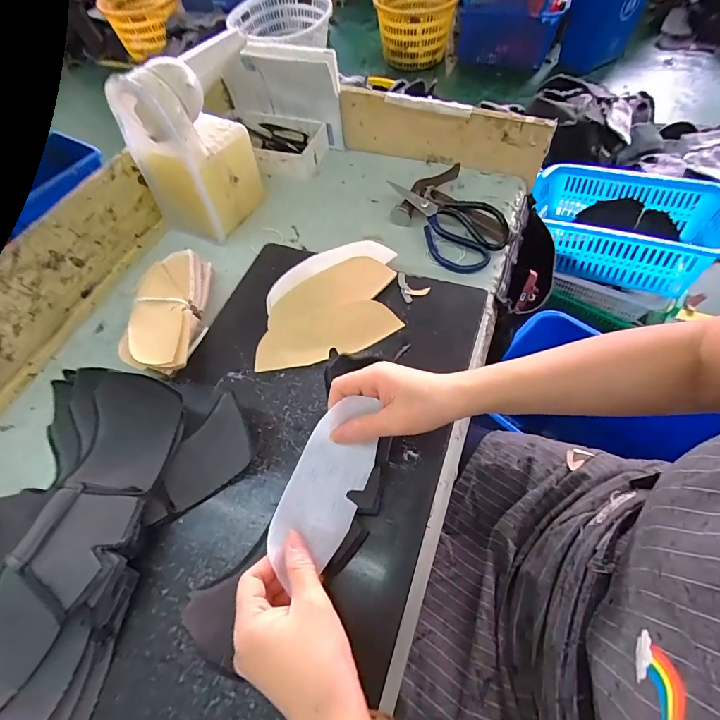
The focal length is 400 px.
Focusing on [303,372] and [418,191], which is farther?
[418,191]

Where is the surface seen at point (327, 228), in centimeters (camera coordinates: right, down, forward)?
(-4.9, -19.6, 59.4)

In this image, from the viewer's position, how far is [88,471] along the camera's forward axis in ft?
1.130

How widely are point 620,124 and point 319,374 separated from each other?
6.075 ft

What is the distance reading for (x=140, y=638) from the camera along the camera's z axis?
314mm

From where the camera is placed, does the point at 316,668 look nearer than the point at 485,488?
Yes

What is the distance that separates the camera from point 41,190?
1.227 meters

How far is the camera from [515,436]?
0.494m

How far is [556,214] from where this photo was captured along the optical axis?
1.391m

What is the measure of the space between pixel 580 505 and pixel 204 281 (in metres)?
0.515

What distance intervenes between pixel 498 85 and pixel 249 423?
2.726 m

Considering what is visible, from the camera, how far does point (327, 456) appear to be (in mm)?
341

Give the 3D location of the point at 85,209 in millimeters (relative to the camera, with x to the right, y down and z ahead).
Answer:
(-357, -195, 516)

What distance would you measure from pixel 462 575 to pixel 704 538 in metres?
0.289

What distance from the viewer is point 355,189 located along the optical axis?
0.632 meters

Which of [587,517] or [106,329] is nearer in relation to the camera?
[587,517]

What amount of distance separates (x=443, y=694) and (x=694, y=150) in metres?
2.097

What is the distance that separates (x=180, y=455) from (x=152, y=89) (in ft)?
1.319

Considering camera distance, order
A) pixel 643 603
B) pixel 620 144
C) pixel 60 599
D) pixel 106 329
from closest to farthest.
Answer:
pixel 643 603, pixel 60 599, pixel 106 329, pixel 620 144

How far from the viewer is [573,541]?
15.46 inches

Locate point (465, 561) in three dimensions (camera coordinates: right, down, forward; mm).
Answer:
(115, 220, 436)

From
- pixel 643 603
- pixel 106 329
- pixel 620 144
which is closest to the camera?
pixel 643 603

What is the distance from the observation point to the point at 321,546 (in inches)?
12.40
